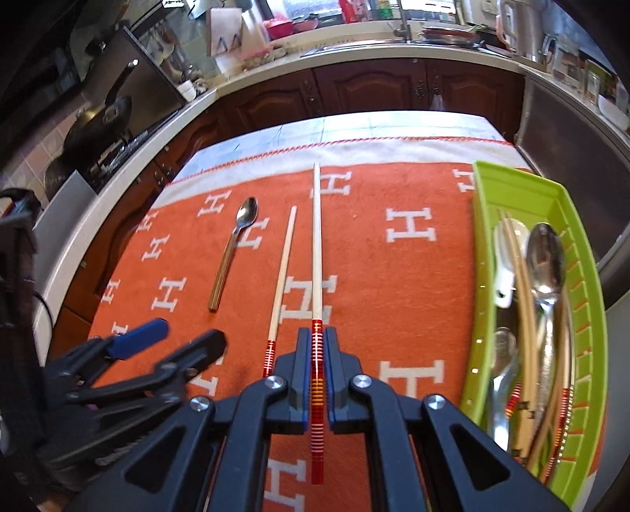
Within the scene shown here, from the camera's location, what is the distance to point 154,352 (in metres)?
0.21

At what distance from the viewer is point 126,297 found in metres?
0.27

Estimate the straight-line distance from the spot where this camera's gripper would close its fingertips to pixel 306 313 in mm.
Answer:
62

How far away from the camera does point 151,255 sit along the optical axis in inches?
11.85

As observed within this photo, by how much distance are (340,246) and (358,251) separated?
0.02 meters

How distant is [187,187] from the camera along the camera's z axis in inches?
15.12

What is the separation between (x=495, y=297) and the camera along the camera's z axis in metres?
0.12

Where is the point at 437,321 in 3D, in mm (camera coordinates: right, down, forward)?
(90, 37, 160)

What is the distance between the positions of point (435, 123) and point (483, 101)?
1.723ft

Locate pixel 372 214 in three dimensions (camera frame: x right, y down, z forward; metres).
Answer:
(0.056, -0.057, 0.230)

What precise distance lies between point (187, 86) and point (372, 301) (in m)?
0.96

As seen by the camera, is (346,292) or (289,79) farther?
(289,79)

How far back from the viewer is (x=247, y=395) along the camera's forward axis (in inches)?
2.80

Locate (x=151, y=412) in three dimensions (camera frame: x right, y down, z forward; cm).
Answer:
(-6.4, 5.5, 6.5)

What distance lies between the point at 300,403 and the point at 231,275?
0.19 m

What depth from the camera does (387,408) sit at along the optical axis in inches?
2.53

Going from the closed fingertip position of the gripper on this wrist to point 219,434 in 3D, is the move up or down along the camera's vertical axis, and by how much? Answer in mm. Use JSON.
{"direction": "down", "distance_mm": 18}

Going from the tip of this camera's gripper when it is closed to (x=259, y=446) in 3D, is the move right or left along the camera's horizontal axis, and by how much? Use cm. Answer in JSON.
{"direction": "left", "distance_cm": 1.6}

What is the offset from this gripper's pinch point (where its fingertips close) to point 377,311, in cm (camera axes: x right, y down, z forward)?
(4.5, -0.6, 4.8)

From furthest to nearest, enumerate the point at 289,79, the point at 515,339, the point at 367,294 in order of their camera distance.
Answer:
the point at 289,79
the point at 367,294
the point at 515,339

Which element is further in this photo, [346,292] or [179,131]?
[179,131]

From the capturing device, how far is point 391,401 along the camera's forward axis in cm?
6.7

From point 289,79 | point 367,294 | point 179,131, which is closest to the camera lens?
point 367,294

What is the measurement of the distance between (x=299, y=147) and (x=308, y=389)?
358 millimetres

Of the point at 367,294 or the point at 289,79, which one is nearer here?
the point at 367,294

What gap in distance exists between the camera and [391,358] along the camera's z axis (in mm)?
155

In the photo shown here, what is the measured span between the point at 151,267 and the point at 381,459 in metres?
0.35
